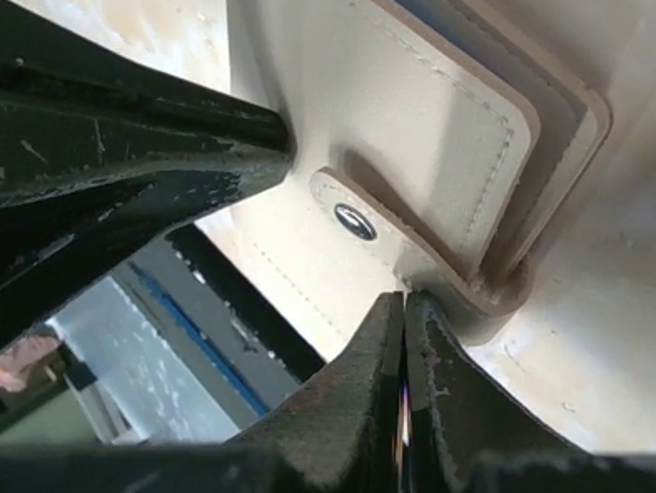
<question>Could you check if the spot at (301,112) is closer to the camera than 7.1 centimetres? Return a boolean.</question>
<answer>False</answer>
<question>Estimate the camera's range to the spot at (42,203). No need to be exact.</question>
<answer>Approximately 12 centimetres</answer>
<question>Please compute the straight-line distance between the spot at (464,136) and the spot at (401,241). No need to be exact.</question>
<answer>Approximately 3 centimetres</answer>
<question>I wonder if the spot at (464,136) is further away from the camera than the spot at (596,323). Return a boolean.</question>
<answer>False</answer>
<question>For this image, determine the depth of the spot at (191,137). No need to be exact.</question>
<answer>Approximately 13 centimetres</answer>
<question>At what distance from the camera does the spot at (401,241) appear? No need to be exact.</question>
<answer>Approximately 13 centimetres</answer>
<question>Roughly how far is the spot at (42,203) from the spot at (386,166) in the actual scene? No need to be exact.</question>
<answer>Approximately 6 centimetres</answer>
